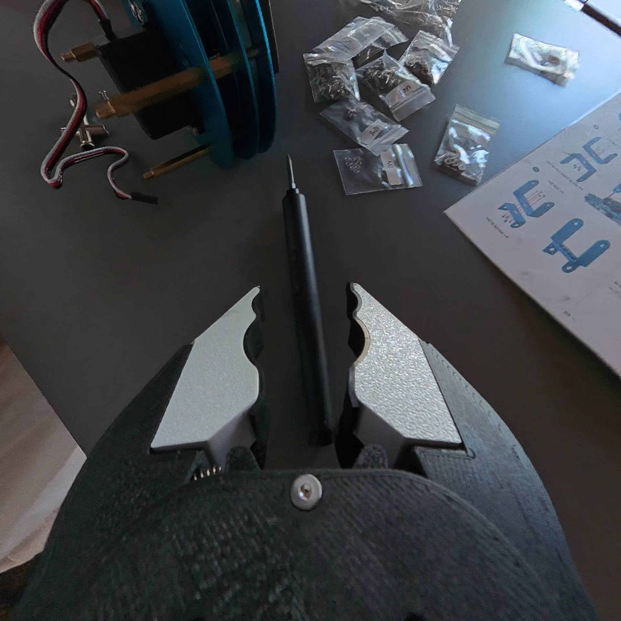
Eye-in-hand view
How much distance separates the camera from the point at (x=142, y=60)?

Approximately 121 mm.

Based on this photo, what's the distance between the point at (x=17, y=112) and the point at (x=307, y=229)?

Looks like 232 mm.

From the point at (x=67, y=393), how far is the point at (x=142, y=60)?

173 mm or so.

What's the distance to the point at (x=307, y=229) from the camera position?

Around 169 mm.

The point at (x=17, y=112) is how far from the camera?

The camera is 190 mm from the point at (x=17, y=112).

